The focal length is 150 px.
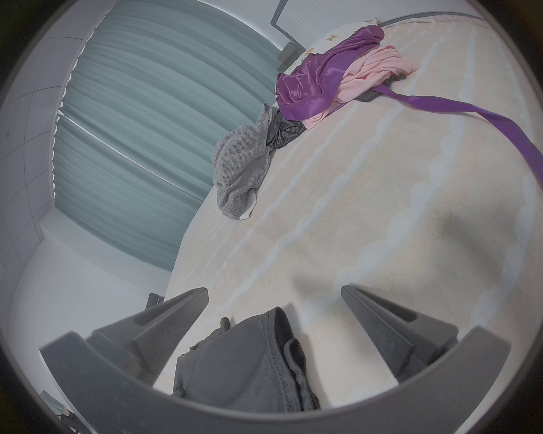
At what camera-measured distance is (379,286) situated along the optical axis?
7.4 centimetres

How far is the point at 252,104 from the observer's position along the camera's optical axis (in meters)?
1.11

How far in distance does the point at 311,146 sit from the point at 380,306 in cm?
22.5

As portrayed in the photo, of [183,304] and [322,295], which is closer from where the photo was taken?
[183,304]

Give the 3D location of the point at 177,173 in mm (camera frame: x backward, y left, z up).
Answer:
(-1308, 956, 449)

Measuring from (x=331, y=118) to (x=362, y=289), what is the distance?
252 mm

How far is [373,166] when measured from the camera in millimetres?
114

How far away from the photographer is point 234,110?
1.11 meters

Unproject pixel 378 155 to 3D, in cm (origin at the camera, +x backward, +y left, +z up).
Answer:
(-11.3, -10.1, 5.9)

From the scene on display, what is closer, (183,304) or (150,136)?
(183,304)

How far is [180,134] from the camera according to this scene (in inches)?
43.61

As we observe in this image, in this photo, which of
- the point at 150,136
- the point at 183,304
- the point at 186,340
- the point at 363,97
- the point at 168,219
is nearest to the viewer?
the point at 183,304

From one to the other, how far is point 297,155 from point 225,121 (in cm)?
127.3

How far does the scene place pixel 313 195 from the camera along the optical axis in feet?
0.53

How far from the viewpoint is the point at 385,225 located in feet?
0.29

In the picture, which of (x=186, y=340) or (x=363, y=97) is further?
(x=186, y=340)

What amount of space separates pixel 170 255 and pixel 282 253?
2378 millimetres

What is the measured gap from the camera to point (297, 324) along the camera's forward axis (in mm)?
104

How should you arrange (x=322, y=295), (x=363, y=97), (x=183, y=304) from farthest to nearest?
(x=363, y=97) > (x=322, y=295) > (x=183, y=304)

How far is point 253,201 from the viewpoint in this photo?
0.28 m

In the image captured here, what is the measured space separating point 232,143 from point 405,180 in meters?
0.33

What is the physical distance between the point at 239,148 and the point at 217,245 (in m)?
0.24

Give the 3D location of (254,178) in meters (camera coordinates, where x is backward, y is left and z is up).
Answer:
(-0.302, 0.036, 0.082)
